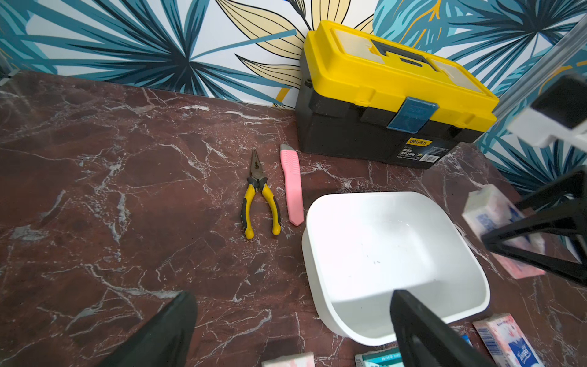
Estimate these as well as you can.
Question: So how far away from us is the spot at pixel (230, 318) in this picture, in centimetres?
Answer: 23.3 cm.

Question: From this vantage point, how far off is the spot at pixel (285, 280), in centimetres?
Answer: 27.3 cm.

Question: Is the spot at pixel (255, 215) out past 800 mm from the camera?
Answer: No.

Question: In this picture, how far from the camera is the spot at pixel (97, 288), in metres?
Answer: 0.218 m.

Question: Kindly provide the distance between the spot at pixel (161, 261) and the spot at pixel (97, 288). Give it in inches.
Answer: 2.4 in.

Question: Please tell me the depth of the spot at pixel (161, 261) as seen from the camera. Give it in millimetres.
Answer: 248 mm.

